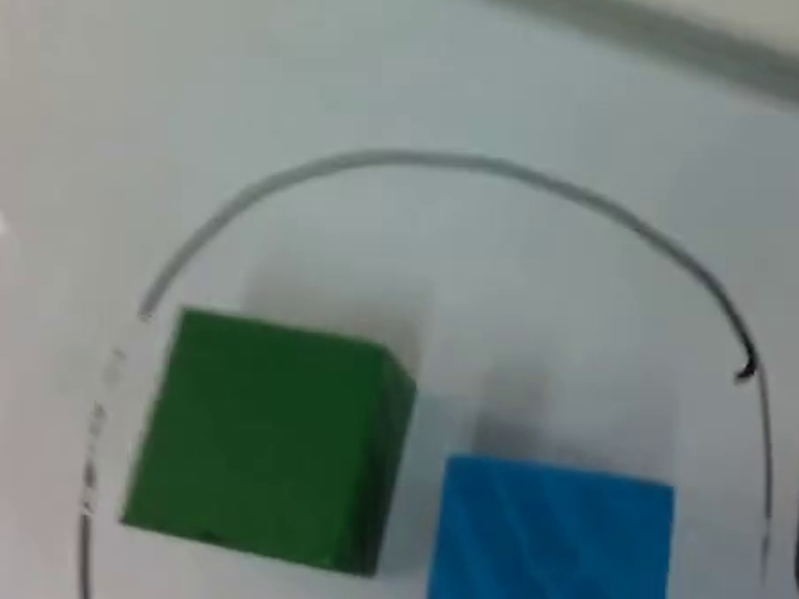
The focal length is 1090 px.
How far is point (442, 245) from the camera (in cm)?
30.6
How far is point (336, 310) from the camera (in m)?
0.302
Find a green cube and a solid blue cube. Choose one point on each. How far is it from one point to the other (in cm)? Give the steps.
Green cube: at (276, 438), depth ~ 24.1 cm
Solid blue cube: at (529, 530), depth ~ 22.9 cm
Difference in the image plane ~ 5.8 cm
Depth difference = 24.1 - 22.9 = 1.2 cm
Total distance = sqrt(difference in the image plane**2 + depth difference**2) = sqrt(5.8**2 + 1.2**2) = 5.9 cm
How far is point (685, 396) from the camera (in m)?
0.287
